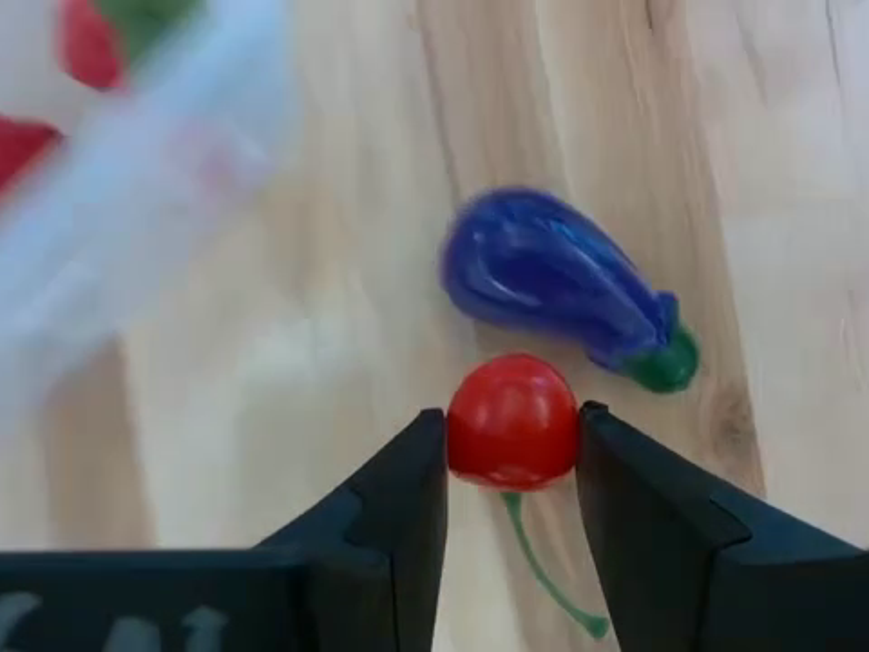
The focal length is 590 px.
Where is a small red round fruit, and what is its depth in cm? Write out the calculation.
Position in the image: (511, 431)
Opposite edges: (513, 355), (513, 489)
Size in pixels = 489 - 355 = 134 px
Physical size: about 2.4 cm
Distance = focal length * physical size / size in pixels = 590 * 2.4 / 134 = 10.6 cm
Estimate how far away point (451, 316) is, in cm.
16.8
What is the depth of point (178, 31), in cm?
14.4
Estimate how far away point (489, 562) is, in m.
0.17
